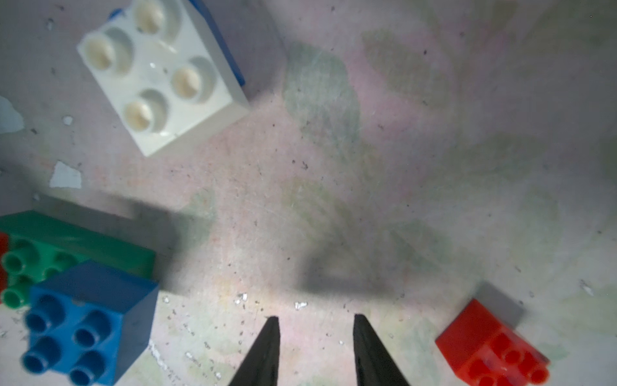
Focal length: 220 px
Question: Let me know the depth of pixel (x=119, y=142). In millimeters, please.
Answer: 104 mm

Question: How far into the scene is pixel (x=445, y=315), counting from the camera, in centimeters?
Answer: 11.6 cm

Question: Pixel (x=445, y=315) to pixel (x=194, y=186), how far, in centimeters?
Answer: 14.4 cm

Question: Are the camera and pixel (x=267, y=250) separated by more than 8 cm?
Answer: yes

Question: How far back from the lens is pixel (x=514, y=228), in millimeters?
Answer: 107 mm

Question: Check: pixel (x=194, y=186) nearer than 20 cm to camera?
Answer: yes

